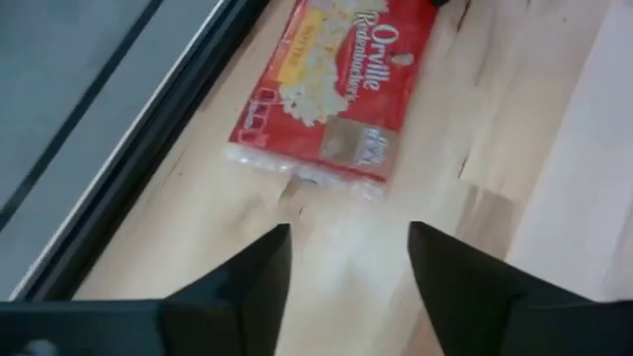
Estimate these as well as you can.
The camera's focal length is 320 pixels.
Between point [499, 274] and point [400, 92], the one closer to the camera is point [499, 274].
Between point [297, 255] and point [184, 132], the one closer to the camera is point [297, 255].
Between point [489, 128] and point [590, 255], the one closer to the camera is point [590, 255].
Along the camera's viewing axis, point [311, 122] is 20.0 centimetres out.
The straight-line distance between point [590, 255] and point [499, 274] is 13.8 centimetres.
As the crow flies, point [311, 122] to point [297, 255] is 8.2 centimetres.
